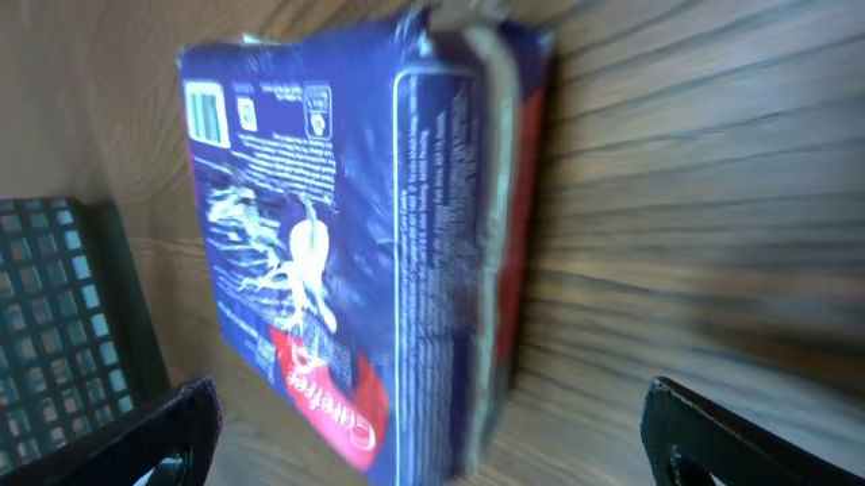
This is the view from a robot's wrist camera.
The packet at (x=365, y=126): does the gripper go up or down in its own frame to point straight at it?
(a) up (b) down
(a) up
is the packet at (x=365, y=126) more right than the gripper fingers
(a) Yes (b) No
(b) No
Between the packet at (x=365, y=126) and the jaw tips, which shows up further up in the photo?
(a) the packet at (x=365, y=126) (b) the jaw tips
(a) the packet at (x=365, y=126)
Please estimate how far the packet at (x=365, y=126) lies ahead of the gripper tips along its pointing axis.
2.1 cm
